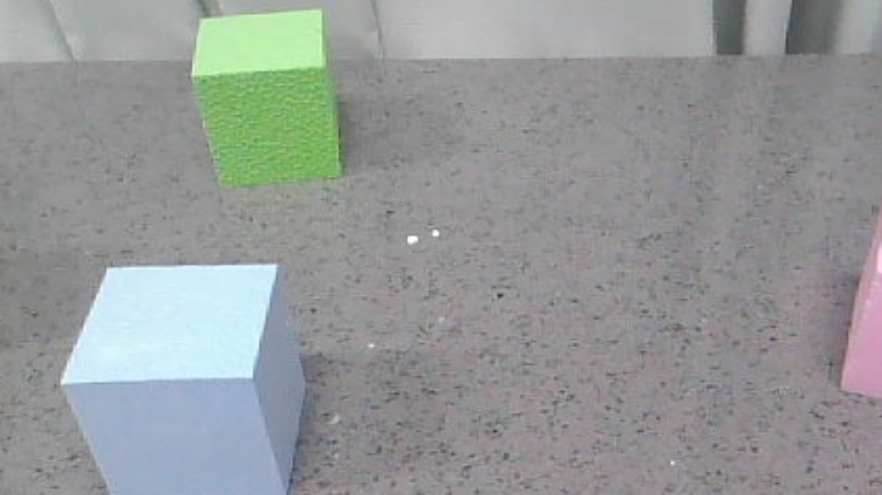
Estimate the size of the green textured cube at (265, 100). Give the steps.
Real size ≈ 8.1 cm
Endpoints: (257, 15), (273, 179)
Size in pixels = √((273 − 257)² + (179 − 15)²) = 165 px
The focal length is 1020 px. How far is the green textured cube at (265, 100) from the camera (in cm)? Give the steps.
Distance = focal length × real size / size in pixels = 1020 × 8.1 / 165 = 50.1 cm
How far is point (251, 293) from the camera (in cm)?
35.6
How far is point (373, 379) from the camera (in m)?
0.414
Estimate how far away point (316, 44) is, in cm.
49.3
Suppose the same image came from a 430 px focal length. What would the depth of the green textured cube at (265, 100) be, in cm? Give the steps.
Distance = focal length × real size / size in pixels = 430 × 8.1 / 165 = 21.1 cm
